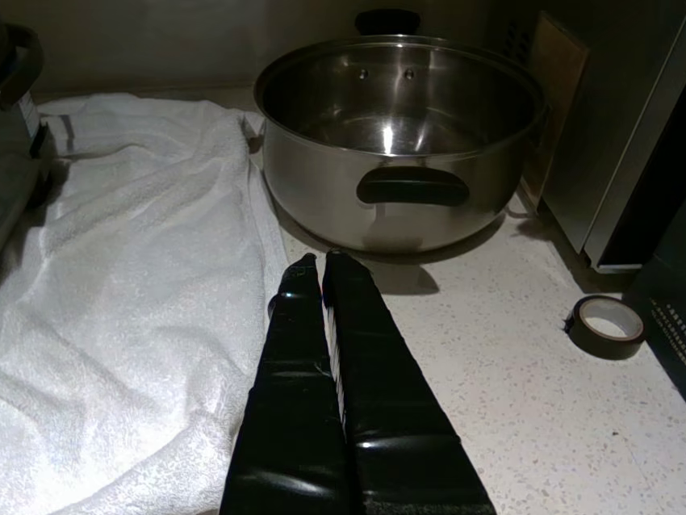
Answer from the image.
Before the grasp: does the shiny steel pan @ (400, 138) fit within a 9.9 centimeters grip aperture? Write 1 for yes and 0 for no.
0
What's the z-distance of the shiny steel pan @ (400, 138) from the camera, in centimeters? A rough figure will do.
Its depth is about 56 centimeters.
